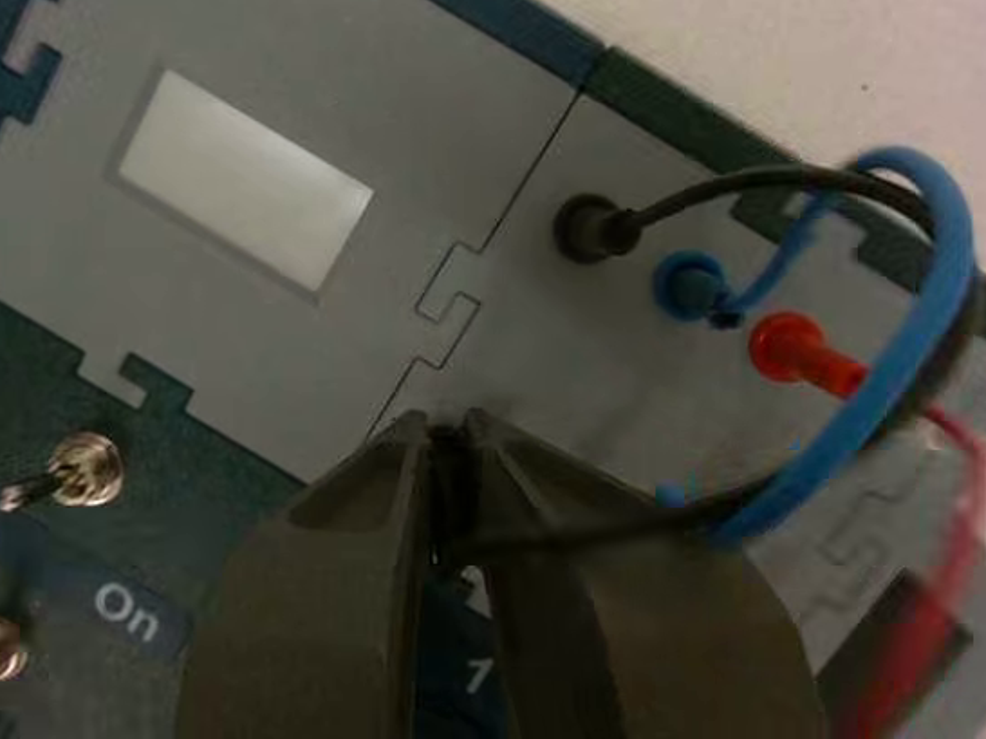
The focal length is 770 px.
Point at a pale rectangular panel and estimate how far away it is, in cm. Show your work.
Location: (246, 185)
Edges: (140, 123), (344, 243)
Size in pixels = sqrt((344 - 140)**2 + (243 - 123)**2) = 237 px
True size ~ 4.9 cm
Depth = focal length * true size / size in pixels = 770 * 4.9 / 237 = 15.9 cm
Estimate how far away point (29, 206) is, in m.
0.163
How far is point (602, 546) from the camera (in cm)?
8.2
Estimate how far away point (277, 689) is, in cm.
6.9
